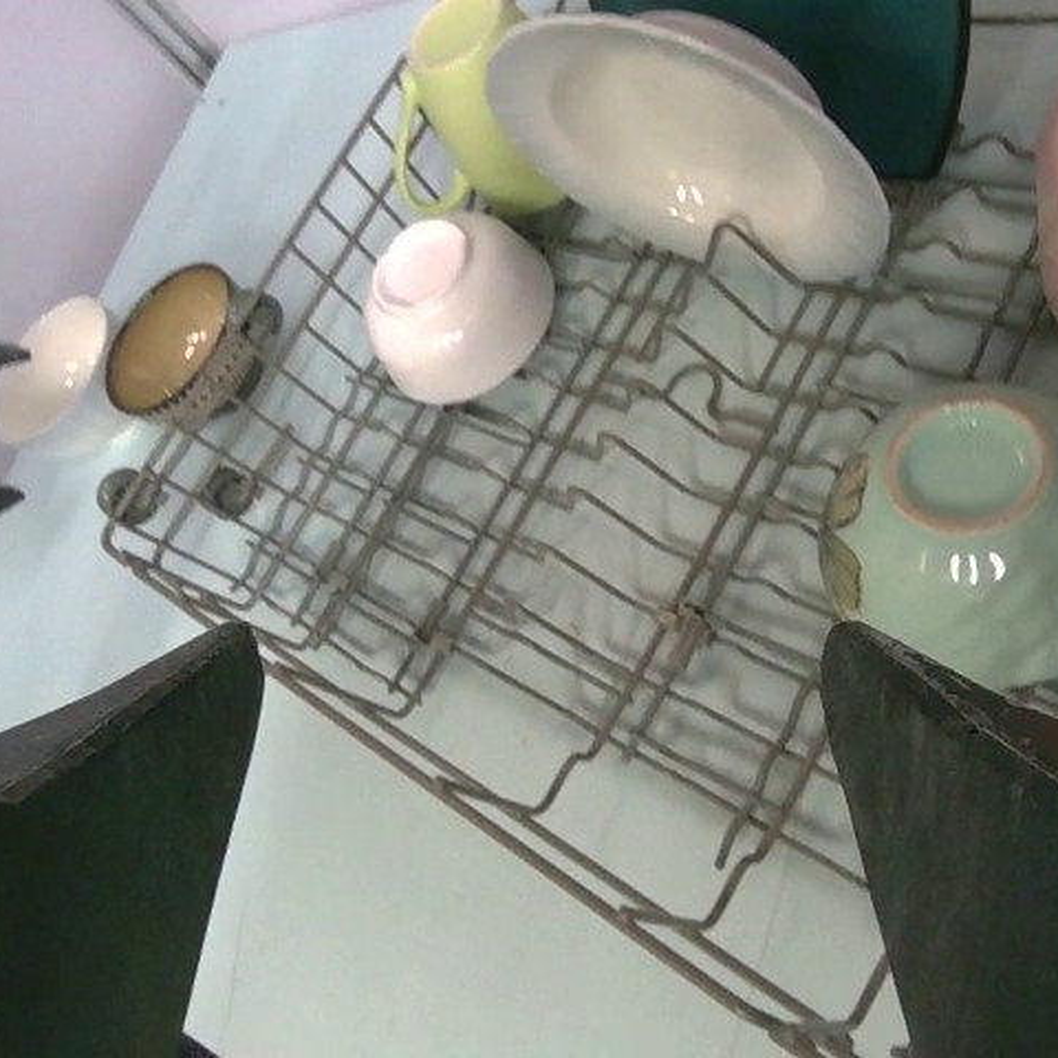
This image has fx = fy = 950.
[request] If x were measured leftward from the right edge, which of the pale green bowl located at (990, 508) and the image centre would have the higher x, the centre or the object?
[reply] The centre.
[request] Which side of centre, right or left, is the only one the part of the pale green bowl located at (990, 508) is absent from?
[reply] Left.
